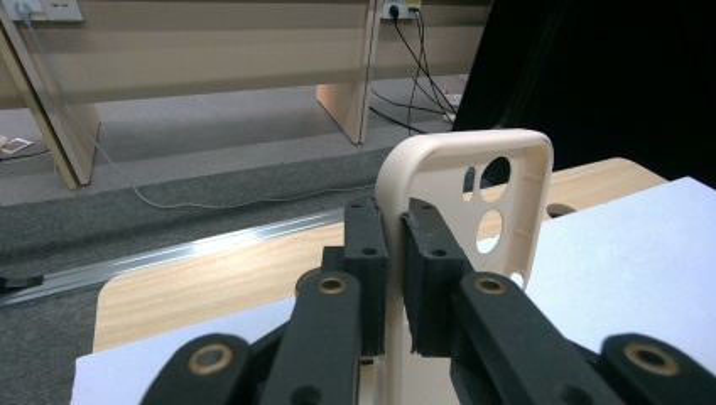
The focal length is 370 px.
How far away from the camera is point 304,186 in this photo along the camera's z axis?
1.564m

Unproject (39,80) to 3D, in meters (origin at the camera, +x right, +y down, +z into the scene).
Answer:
(-1.061, -0.409, 1.214)

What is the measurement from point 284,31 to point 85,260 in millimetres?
1068

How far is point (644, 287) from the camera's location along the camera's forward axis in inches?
14.94

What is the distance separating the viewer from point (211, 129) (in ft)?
6.146

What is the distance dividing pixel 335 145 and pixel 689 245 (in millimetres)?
1517

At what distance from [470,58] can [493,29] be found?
0.440 metres

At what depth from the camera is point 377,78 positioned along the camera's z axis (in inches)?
65.74

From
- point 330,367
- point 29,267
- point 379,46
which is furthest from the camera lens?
point 379,46

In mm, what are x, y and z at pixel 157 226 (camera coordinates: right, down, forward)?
(-724, 89, 1323)

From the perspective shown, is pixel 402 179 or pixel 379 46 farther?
pixel 379 46

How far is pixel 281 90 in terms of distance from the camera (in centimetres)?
229.2

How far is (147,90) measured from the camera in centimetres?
137.1

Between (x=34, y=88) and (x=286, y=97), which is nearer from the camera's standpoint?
(x=34, y=88)

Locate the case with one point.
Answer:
(497, 178)

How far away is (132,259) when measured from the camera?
1.204 metres

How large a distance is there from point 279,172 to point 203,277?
127.8cm

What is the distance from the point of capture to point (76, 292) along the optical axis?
109.5 cm
